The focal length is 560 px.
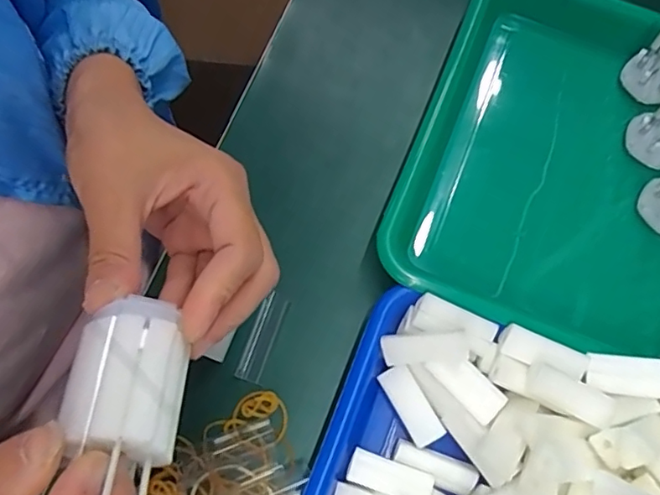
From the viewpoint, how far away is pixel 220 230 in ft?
0.75

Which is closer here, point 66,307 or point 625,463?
point 625,463

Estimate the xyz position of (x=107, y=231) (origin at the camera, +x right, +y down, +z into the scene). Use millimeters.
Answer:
(-90, -7, 226)

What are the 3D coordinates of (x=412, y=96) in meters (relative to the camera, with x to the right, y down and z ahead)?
(0.059, -0.108, 0.400)

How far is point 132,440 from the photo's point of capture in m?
0.18

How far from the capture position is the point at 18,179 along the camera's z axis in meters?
0.27

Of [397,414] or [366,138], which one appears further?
[366,138]

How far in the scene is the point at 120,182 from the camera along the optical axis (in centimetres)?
23.1

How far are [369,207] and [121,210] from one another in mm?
184

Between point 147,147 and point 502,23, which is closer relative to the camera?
point 147,147

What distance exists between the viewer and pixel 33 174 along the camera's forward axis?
27.3 centimetres

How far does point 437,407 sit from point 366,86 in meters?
0.23

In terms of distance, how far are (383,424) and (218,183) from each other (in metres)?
0.17

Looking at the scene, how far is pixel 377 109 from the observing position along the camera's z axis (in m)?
0.40

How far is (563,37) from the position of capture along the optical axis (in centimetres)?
40.5

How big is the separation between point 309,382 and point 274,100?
204 millimetres

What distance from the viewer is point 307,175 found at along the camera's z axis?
389 mm

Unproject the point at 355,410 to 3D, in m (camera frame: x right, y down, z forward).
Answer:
(0.014, 0.091, 0.311)

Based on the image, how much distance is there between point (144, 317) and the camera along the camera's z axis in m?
0.21

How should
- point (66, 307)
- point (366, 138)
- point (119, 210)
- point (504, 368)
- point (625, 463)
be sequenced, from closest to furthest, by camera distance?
point (119, 210), point (625, 463), point (504, 368), point (66, 307), point (366, 138)

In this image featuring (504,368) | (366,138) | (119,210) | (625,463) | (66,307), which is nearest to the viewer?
(119,210)

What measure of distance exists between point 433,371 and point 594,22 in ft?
0.90

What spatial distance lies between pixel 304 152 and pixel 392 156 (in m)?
0.06
